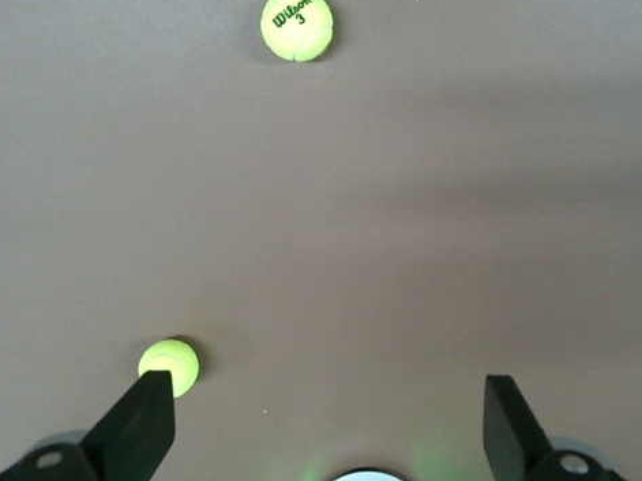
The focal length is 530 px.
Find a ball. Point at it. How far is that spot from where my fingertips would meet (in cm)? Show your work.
Where the fingertips would meet: pixel (329, 404), depth ≈ 16.4 cm
Ball: pixel (296, 15), depth ≈ 48.0 cm
Forward = object depth - fingertip depth = 48.0 - 16.4 = 31.6 cm
Right of the fingertips ≈ -5.0 cm
Down from the fingertips ≈ -23.4 cm
Straight-line distance = √(forward² + right² + down²) = √(31.6² + (-5.0)² + (-23.4)²) = 39.6 cm
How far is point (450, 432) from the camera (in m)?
0.695
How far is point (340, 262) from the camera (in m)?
0.619
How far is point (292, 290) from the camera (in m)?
0.629
